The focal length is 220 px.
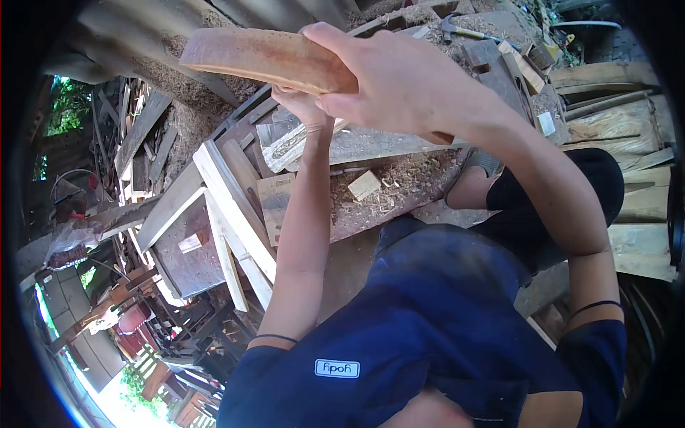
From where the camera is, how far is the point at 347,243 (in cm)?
132.5

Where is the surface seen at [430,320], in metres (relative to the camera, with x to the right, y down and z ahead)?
(0.073, 0.094, 0.171)

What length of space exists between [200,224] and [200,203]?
0.309 feet

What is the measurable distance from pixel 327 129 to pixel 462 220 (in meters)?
1.15

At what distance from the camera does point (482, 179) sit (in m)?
0.42

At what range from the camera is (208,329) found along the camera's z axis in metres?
1.29

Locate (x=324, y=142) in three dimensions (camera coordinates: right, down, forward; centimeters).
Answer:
(-3.2, -9.7, 27.6)

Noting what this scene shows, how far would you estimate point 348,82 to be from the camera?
0.15 m

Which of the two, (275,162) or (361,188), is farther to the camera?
(361,188)

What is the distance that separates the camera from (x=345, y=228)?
2.106 feet

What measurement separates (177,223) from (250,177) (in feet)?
1.80

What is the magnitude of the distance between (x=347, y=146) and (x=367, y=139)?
0.04 meters

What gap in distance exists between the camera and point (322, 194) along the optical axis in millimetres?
293

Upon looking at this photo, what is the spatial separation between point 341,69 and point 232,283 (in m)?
0.86

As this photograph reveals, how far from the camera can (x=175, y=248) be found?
32.48 inches

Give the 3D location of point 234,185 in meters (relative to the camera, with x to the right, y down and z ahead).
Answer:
(-0.336, -0.090, 0.575)

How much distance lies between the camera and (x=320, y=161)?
0.28 meters

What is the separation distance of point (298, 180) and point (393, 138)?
0.23m

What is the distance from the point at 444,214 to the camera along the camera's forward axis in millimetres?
1194
